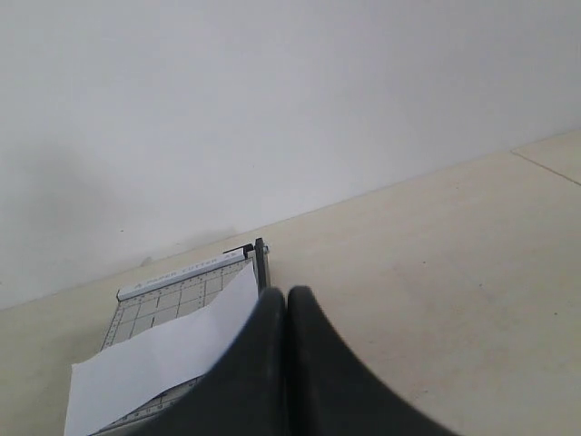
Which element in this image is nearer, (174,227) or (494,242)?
(494,242)

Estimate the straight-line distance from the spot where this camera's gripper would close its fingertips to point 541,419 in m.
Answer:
0.283

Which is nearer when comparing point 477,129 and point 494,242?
point 494,242

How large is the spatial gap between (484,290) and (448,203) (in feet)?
0.616

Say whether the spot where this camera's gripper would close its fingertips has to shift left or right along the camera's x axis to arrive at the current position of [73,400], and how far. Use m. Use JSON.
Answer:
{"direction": "left", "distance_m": 0.192}

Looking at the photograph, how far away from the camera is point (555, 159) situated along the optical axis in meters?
0.630

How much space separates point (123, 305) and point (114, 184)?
0.657ft

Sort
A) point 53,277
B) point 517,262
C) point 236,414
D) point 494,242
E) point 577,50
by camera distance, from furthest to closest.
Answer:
point 53,277
point 577,50
point 494,242
point 517,262
point 236,414

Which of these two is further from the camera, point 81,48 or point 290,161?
point 290,161

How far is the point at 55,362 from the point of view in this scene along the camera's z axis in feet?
1.781

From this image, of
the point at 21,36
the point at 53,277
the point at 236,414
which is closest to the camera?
the point at 236,414

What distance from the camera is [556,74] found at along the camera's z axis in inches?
25.91

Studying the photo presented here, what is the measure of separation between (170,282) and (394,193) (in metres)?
0.349

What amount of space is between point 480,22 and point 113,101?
512mm

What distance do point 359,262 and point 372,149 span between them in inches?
8.24

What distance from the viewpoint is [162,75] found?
0.609 meters

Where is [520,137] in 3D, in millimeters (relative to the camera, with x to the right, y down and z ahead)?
(359, -85, 694)

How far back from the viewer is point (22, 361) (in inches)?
22.41

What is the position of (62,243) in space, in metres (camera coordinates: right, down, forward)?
(-0.343, 0.078, 0.694)

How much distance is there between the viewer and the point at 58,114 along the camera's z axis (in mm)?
618

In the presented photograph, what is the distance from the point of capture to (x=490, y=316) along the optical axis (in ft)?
1.331

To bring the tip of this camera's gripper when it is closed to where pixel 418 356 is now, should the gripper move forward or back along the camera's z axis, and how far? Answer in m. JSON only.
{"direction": "forward", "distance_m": 0.268}

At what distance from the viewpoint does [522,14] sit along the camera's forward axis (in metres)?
0.620

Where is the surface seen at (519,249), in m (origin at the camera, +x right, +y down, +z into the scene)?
(0.247, 0.059, 0.478)

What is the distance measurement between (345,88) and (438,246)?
10.11 inches

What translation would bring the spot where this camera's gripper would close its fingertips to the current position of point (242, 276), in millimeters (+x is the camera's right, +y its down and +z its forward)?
(-47, 57, 368)

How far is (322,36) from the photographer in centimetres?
60.8
